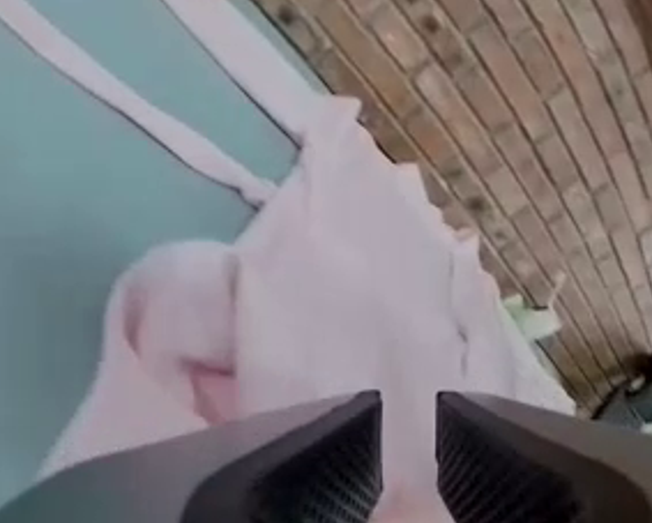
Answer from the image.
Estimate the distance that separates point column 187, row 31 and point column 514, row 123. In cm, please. 53.8
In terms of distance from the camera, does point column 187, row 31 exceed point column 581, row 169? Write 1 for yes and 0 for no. 0
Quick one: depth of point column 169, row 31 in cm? 29.2
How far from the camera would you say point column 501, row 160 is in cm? 58.2
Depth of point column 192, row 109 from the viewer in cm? 27.0
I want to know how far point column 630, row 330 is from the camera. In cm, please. 77.9
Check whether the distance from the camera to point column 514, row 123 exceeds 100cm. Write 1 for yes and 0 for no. 0
